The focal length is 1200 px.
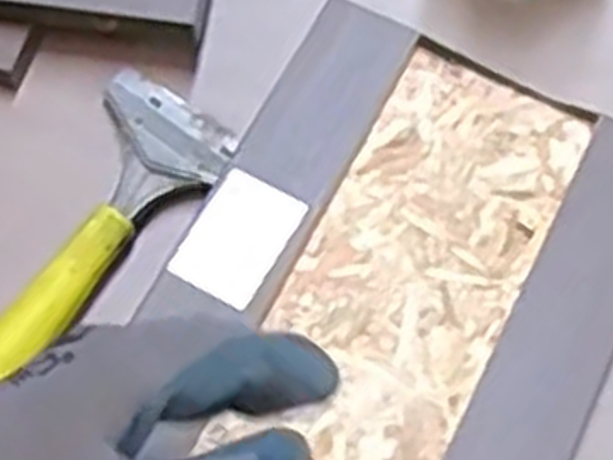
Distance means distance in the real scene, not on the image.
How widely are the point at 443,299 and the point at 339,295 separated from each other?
1.90 inches

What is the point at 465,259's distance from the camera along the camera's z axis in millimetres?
565

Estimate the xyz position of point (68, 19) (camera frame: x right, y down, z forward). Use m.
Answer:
(-0.122, -0.108, 0.621)

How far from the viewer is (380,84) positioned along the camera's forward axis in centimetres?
59.9

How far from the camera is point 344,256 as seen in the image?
1.843 feet

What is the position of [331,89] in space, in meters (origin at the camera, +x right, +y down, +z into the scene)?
(0.013, -0.069, 0.590)

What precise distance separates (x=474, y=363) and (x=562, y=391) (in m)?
0.041

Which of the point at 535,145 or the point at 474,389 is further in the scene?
the point at 535,145

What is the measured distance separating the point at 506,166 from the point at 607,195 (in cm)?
5.2

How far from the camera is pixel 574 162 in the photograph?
0.589 m

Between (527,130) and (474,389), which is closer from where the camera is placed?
(474,389)

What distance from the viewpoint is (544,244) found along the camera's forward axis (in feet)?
1.842

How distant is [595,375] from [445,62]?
178 millimetres

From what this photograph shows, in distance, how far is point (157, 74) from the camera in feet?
2.034

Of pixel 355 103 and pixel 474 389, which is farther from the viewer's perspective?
pixel 355 103

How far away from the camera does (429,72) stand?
60.8 cm

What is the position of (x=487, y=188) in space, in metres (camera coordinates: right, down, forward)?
(0.089, -0.020, 0.583)

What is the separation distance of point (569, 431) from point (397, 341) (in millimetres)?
86

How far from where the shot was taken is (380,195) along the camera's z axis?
57.8 cm

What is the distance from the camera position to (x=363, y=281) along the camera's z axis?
558 mm

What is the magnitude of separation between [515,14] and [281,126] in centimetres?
16.1
